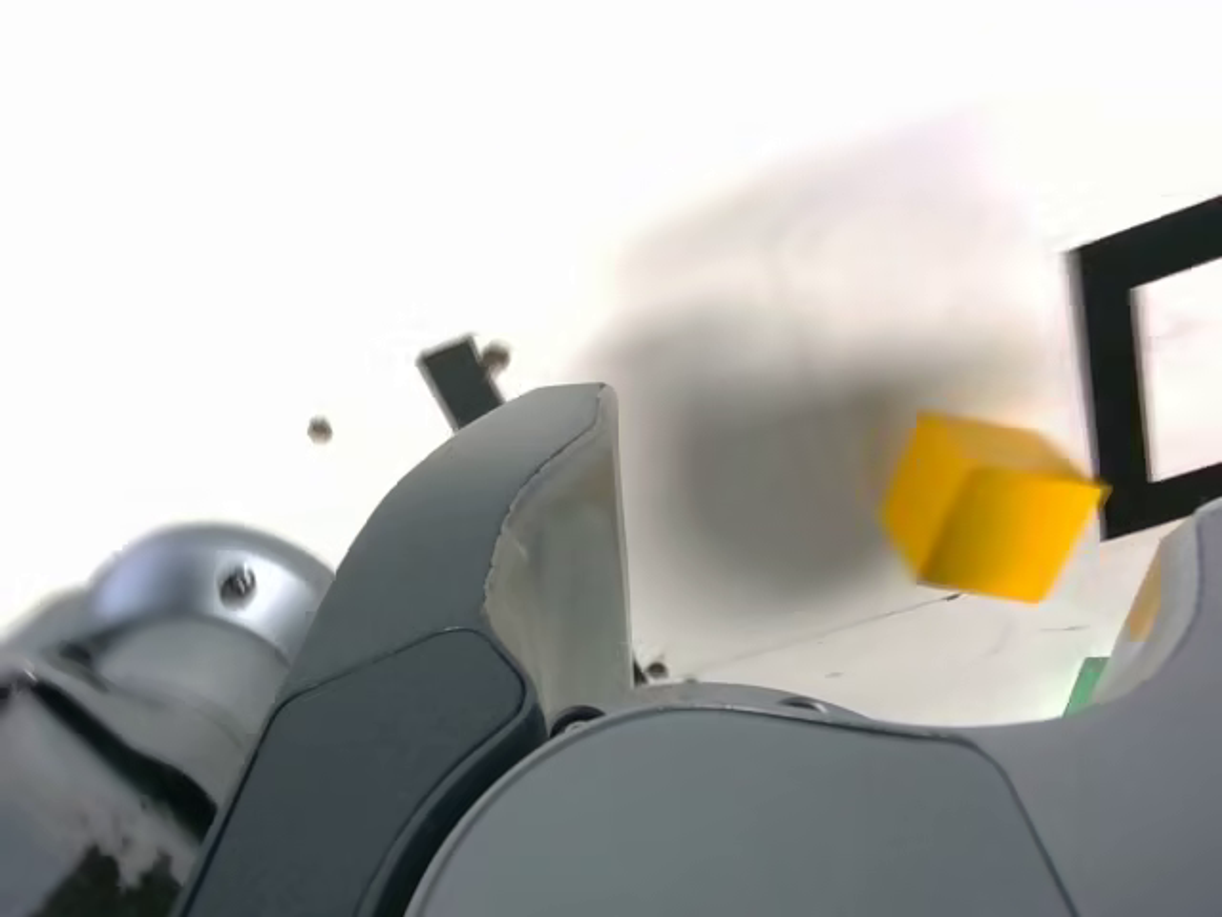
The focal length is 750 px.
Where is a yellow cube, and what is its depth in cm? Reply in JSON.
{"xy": [984, 509], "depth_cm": 20.6}
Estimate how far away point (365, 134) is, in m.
0.203
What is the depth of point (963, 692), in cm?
28.9
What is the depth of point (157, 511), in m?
0.257
